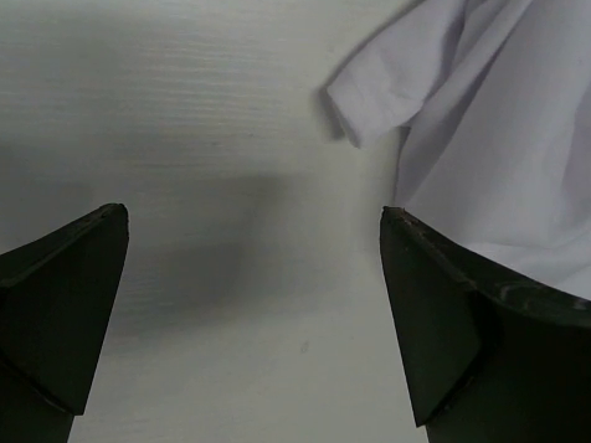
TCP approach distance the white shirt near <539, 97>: 37 millimeters.
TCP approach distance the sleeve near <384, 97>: 57 millimeters.
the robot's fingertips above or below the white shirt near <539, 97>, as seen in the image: Below.
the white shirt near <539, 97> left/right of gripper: Right.
